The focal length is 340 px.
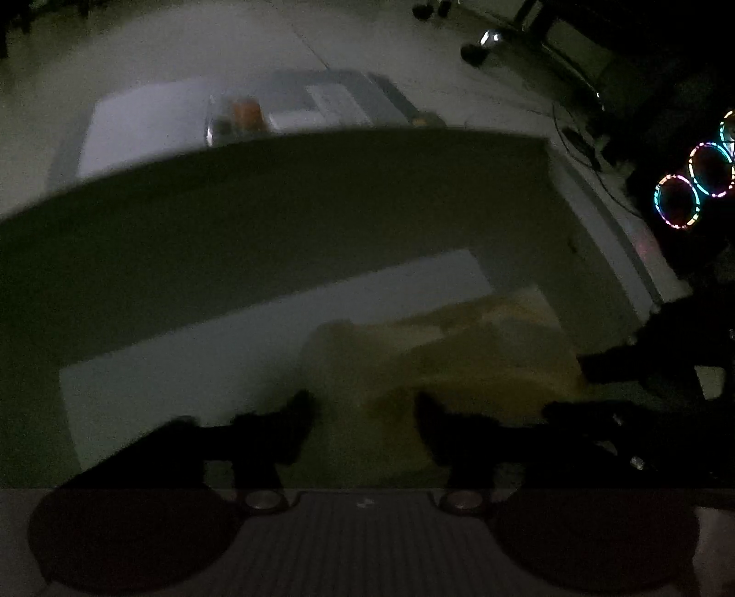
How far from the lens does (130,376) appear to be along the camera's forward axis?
0.585 ft

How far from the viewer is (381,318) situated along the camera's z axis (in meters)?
0.250

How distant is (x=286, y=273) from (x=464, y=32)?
1221mm

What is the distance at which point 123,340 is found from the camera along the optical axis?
18.0cm

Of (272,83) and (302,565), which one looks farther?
(272,83)

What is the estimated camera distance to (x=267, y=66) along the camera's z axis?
14.68 inches

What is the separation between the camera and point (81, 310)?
0.461ft

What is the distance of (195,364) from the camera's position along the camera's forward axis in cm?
19.6

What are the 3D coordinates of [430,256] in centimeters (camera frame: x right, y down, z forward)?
(5.5, -5.1, 28.5)

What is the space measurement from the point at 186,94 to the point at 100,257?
0.977ft

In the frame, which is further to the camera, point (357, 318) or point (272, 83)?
point (272, 83)

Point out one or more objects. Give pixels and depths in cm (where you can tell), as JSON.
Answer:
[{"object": "bench", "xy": [137, 123], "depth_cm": 25.4}, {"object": "big box", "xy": [275, 220]}]

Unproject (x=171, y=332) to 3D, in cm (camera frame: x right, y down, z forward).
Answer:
(-12.9, 1.1, 20.0)

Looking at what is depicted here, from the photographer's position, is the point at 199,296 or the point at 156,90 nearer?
the point at 199,296

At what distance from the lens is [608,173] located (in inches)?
23.39

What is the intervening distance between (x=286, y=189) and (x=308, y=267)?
0.072 meters

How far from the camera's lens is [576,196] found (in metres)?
0.189

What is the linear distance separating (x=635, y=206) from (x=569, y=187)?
614 millimetres
